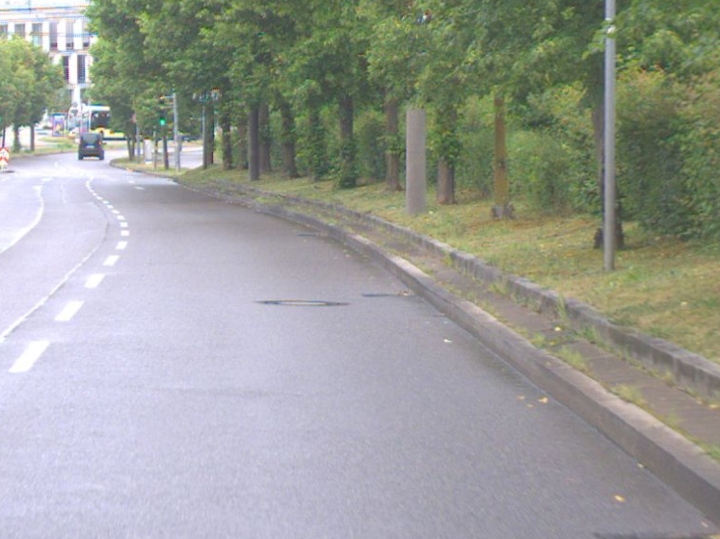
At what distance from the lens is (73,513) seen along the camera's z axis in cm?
1311

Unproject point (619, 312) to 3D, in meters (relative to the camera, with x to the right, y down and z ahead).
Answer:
(1.74, 0.28, 22.27)

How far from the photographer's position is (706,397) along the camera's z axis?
17060 mm

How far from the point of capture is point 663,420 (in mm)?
16080

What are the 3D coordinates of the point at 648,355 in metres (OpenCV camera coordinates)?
(1.75, 0.52, 20.15)

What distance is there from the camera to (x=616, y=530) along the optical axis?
42.1ft

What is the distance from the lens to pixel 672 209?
106ft

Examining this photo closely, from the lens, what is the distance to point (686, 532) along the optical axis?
42.4 feet

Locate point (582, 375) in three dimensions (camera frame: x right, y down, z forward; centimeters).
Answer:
(132, 62, 1964)

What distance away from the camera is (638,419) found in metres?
16.8

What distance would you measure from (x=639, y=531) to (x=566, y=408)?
5.09 m

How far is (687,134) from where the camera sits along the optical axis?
30695 mm

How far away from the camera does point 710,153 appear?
96.2ft
